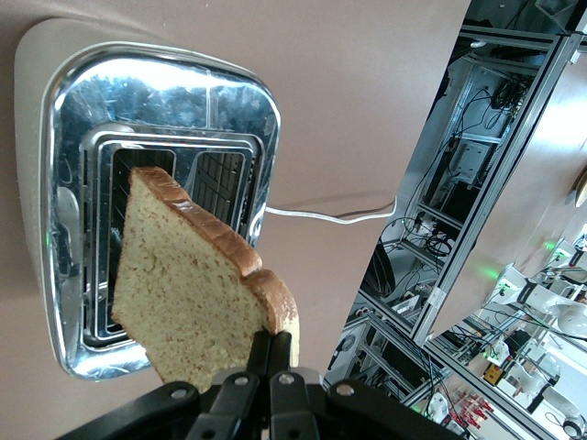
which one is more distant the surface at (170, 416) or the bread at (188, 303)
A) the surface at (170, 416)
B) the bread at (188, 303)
B
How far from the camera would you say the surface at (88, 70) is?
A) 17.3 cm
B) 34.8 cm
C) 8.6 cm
A
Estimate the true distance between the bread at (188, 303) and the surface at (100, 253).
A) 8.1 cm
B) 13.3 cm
A
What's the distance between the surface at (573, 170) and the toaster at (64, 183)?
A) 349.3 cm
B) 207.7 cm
B
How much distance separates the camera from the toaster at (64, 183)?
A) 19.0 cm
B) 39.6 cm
A
